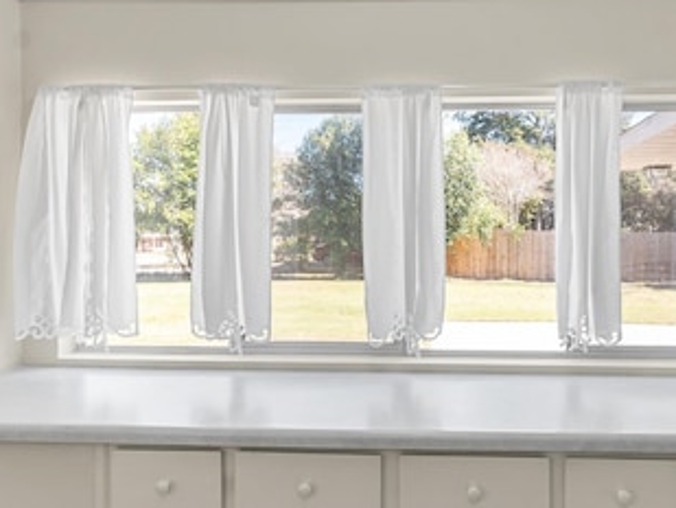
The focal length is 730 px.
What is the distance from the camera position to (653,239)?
2.38 m

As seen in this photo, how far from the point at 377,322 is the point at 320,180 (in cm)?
55

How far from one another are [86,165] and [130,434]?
3.47 ft

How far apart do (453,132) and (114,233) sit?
1.18 m

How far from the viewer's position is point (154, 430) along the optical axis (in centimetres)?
180

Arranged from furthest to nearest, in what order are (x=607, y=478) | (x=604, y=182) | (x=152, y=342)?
(x=152, y=342), (x=604, y=182), (x=607, y=478)

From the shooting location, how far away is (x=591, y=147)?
7.34 ft

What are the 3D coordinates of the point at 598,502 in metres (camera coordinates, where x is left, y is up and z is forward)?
(-0.61, -0.58, 1.65)

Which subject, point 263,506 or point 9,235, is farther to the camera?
point 9,235

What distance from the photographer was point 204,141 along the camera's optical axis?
244 centimetres

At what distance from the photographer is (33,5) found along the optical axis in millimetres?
2581

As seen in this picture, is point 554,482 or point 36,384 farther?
point 36,384

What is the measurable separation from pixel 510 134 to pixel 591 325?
71cm

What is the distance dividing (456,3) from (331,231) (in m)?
0.88

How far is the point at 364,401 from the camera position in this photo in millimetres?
2026

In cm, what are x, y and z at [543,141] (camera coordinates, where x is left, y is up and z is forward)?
(-71, 39, 244)

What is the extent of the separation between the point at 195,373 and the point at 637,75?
1766 millimetres

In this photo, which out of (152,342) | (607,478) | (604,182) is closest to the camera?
(607,478)

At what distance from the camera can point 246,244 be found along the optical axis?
242 centimetres

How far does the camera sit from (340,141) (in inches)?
100

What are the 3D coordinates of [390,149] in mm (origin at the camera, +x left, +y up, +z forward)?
(-176, 340, 2358)

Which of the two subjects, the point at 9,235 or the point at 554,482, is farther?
the point at 9,235

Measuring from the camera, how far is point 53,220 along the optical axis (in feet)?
8.15
